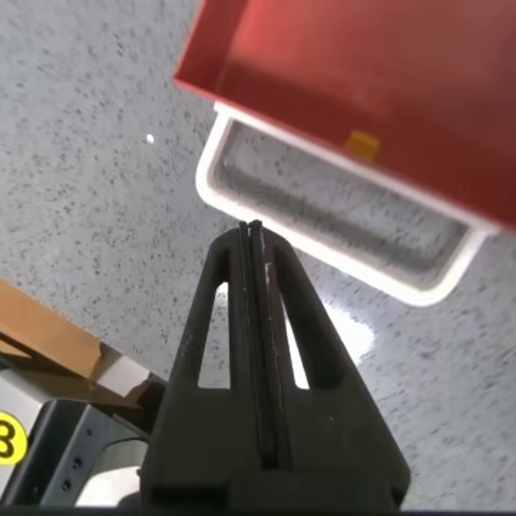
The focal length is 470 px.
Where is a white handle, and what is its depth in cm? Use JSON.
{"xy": [417, 294], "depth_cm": 24.2}
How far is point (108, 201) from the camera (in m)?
0.32
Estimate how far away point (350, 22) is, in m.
0.26
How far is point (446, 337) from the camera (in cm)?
27.4
